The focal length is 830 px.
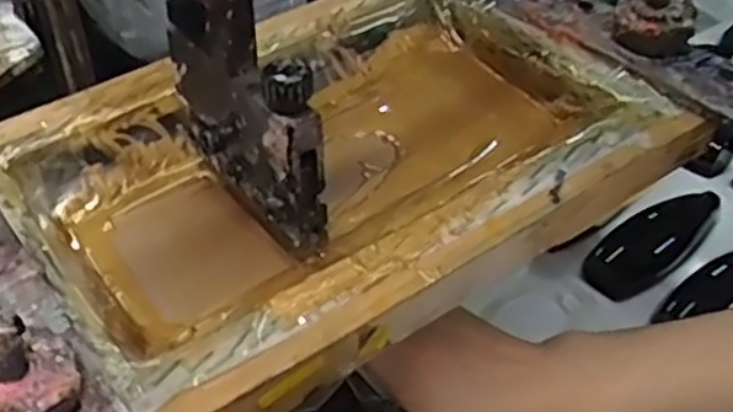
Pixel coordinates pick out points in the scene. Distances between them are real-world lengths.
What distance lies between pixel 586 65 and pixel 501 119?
41 millimetres

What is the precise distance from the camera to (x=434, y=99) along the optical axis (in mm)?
368

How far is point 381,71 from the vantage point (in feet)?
1.22

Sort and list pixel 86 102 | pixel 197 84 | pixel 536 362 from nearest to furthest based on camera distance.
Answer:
pixel 197 84 < pixel 86 102 < pixel 536 362

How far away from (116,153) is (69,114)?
0.02 meters

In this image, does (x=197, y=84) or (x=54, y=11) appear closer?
(x=197, y=84)

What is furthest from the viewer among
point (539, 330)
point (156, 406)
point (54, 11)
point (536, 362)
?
point (539, 330)

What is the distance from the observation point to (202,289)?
286 millimetres

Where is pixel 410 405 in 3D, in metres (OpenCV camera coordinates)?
(0.018, 0.084, 0.353)

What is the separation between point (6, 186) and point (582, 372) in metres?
0.26

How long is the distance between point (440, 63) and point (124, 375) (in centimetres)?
21.5

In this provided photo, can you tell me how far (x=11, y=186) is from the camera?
0.29 meters

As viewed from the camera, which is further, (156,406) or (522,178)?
(522,178)

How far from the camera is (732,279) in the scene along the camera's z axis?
1.713 ft

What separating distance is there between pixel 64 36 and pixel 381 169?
204 millimetres

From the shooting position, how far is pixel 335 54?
0.37 meters

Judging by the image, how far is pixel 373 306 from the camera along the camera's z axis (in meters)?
0.25

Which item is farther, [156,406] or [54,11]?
[54,11]

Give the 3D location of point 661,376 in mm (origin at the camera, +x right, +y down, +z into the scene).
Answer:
(131, 76, 381)

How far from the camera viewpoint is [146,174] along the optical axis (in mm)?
322

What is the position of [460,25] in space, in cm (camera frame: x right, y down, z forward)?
(4.3, -8.4, 38.4)

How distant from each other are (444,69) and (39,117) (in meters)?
0.18

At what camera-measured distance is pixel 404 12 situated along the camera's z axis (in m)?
0.39
